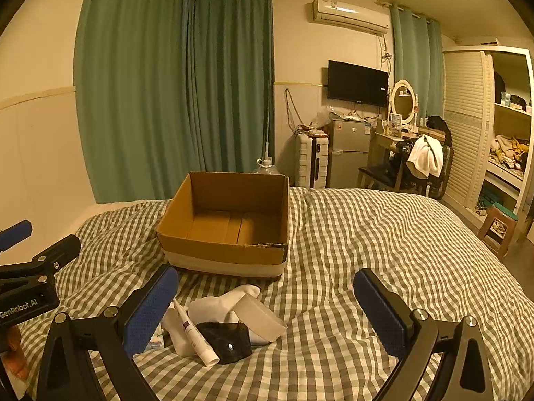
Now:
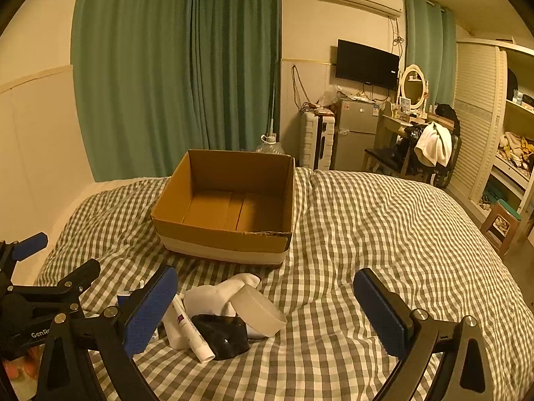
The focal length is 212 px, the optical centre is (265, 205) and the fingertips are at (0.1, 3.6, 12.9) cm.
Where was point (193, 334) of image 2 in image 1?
[198, 339]
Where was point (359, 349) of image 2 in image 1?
[358, 348]
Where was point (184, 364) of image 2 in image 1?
[189, 367]
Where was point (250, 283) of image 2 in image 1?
[251, 293]
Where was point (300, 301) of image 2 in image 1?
[300, 309]
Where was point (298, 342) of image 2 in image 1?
[299, 345]
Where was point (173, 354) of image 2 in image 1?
[178, 360]
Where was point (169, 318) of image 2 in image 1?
[174, 325]
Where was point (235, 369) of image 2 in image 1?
[239, 371]
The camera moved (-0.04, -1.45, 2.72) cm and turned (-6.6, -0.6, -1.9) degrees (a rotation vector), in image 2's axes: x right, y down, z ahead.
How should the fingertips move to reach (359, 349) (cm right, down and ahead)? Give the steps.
In image 1: (358, 348)
Lens distortion: large, but it has little effect on this depth
Corrected for the turn = (358, 348) rotated by (6.6, 0.6, 1.9) degrees = (350, 318)
Parallax in y = 318 - 349 = -31 px
Pixels from centre = 318 - 205 = 113 px
Depth = (focal length × move down - pixels from centre × move ahead) / parallax = (212 × (-1.45) - 113 × 2.72) / (-31) = (-307.4 - 307.36) / (-31) = -614.76 / (-31) = 19.8 cm
Right of the camera ≈ 11.7 cm
Down from the camera ≈ 17.9 cm
From the fingertips = (right, down, depth) - fingertips = (11.7, 17.9, 19.8) - (0.1, 3.6, 12.9) = (11.6, 14.3, 6.9) cm
If I closed now, would that point be between the fingertips? no
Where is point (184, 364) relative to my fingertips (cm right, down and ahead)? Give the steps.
In image 1: (189, 367)
Lens distortion: large, but it has little effect on this depth
Corrected for the turn = (189, 367) rotated by (6.6, 0.6, 1.9) degrees = (193, 329)
Parallax in y = 329 - 364 = -35 px
Pixels from centre = 329 - 205 = 124 px
Depth = (focal length × move down - pixels from centre × move ahead) / parallax = (212 × (-1.45) - 124 × 2.72) / (-35) = (-307.4 - 337.28) / (-35) = -644.68 / (-35) = 18.4 cm
Right of the camera ≈ -9.6 cm
Down from the camera ≈ 18.8 cm
From the fingertips = (right, down, depth) - fingertips = (-9.6, 18.8, 18.4) - (0.1, 3.6, 12.9) = (-9.7, 15.2, 5.5) cm
If I closed now, would that point be between the fingertips? no
